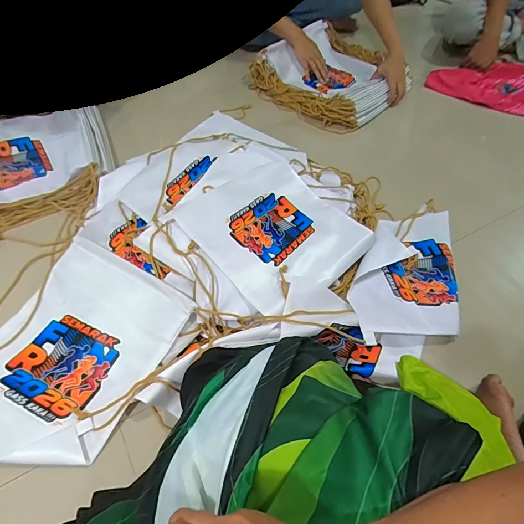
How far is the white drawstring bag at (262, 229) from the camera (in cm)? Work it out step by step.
Edge pixels: (233, 179), (330, 285)
Actual span ≈ 32.0 cm
Span in pixels = sqrt((330 - 233)^2 + (285 - 179)^2) = 144 px
Focal length ≈ 340 px
Depth = focal length * actual span / span in pixels = 340 * 32.0 / 144 = 75.6 cm
